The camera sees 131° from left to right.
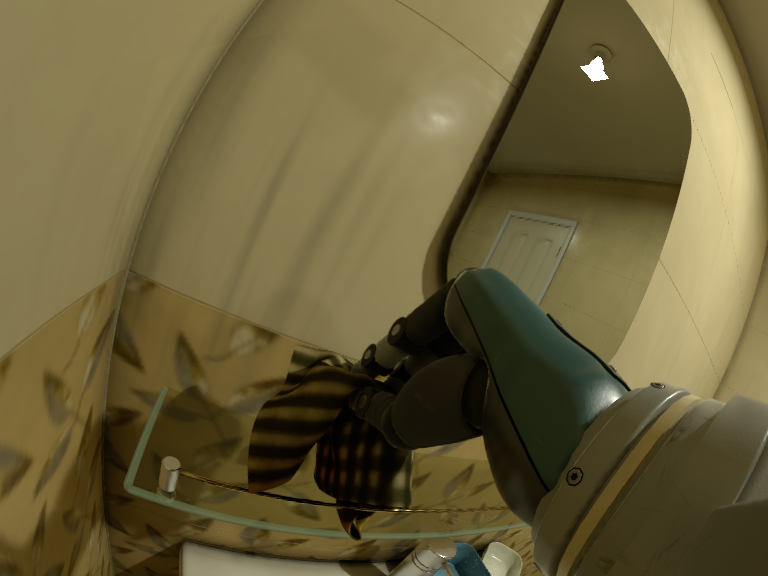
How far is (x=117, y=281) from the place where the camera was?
200 millimetres

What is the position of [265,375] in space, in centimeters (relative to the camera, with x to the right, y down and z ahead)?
(-10.3, 7.6, 27.3)

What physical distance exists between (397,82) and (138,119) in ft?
0.633

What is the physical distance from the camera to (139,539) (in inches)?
11.01

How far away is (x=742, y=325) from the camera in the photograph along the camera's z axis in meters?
0.872

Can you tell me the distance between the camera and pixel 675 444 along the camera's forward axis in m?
0.039

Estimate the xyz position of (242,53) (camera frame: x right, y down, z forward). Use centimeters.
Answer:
(-10.6, -17.6, 19.3)

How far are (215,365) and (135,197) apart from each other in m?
0.152

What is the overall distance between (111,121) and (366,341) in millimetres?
252

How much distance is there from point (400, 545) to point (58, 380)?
50.6 centimetres

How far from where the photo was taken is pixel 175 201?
212 mm

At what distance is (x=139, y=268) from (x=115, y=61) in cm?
17.4

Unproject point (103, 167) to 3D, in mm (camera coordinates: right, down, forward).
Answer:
(-141, -60, 119)

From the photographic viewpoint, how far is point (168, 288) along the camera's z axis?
227 millimetres

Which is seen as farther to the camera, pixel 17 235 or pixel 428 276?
pixel 428 276

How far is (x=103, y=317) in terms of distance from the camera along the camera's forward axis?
190 millimetres

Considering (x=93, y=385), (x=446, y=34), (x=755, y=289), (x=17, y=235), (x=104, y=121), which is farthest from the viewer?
(x=755, y=289)

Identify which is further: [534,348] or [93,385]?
[93,385]

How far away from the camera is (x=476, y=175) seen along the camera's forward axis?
0.919ft

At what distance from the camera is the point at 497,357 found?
0.297 feet

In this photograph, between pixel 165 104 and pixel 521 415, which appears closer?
pixel 521 415

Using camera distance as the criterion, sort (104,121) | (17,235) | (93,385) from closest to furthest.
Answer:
(17,235) < (104,121) < (93,385)

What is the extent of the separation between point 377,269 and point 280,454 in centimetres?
16.7
